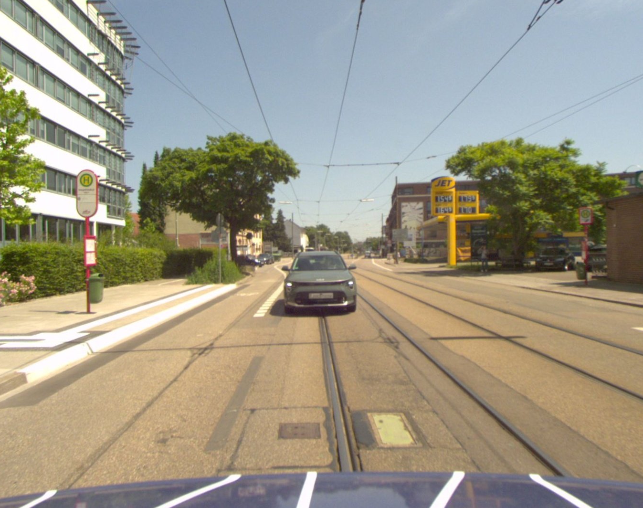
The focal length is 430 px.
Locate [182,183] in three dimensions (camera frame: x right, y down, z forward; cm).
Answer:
(-838, -422, 2576)

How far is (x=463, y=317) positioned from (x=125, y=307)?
31.4 feet

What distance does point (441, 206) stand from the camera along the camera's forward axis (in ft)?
127

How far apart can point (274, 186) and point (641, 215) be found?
2337 centimetres

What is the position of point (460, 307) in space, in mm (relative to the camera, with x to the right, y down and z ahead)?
(4178, 1633, 13253)

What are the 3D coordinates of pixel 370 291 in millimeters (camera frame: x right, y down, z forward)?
(2086, 1625, 19077)

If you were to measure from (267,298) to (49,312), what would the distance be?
6803 millimetres

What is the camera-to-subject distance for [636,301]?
46.2 ft

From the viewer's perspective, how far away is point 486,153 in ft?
99.8

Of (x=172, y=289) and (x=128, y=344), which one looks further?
(x=172, y=289)

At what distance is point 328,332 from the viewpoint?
9.36 metres

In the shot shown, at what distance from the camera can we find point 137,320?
34.3 feet

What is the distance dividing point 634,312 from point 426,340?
729 cm

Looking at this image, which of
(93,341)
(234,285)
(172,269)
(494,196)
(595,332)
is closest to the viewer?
(93,341)

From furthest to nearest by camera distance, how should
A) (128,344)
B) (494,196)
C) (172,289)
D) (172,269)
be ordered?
1. (494,196)
2. (172,269)
3. (172,289)
4. (128,344)

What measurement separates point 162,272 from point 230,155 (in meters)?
7.85

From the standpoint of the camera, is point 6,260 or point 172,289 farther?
point 172,289

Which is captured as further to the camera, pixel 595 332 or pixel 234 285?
pixel 234 285

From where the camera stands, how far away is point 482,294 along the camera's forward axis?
17.4m

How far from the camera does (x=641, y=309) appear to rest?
1243 cm

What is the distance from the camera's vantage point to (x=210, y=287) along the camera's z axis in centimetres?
1977

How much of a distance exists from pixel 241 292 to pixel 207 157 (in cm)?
1019

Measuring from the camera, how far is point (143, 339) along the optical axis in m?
9.06
